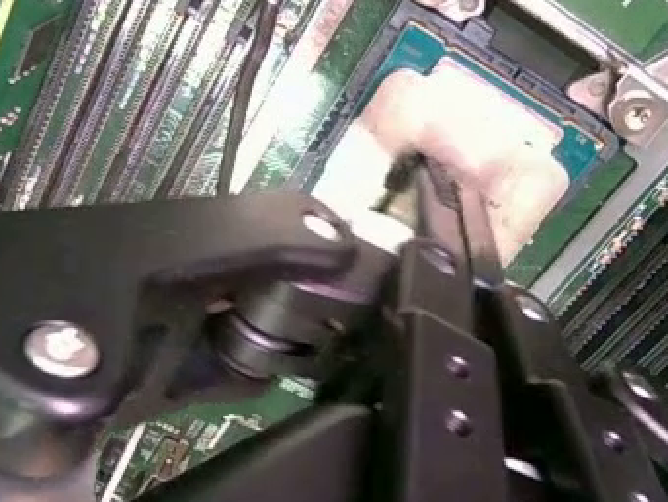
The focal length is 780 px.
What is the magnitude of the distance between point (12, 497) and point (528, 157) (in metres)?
0.112

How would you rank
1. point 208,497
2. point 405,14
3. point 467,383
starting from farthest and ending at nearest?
point 405,14, point 467,383, point 208,497

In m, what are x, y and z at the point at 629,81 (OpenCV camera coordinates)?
(0.056, -0.032, 0.143)

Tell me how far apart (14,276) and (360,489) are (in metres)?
0.041

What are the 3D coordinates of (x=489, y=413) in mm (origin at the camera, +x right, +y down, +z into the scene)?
(18, 19, 89)

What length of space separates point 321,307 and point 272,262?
0.010 m

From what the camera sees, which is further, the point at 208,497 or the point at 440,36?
the point at 440,36

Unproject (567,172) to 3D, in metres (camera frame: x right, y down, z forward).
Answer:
(0.047, -0.016, 0.154)

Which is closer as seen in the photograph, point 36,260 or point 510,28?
point 36,260

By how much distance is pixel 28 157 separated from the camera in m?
0.162

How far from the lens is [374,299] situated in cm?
11.2

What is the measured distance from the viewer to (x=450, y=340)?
3.90 inches

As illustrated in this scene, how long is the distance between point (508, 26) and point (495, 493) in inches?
3.78

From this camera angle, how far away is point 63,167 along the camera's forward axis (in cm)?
16.4

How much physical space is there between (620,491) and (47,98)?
0.416 ft

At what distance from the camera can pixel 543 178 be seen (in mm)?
152

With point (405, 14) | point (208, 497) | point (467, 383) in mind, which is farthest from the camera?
point (405, 14)

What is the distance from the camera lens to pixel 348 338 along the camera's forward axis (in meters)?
0.112

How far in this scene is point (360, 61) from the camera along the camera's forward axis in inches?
5.88

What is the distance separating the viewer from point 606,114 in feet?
0.490

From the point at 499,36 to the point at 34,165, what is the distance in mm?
97

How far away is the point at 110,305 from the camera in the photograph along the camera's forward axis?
0.267ft

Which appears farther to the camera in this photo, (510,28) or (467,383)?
(510,28)
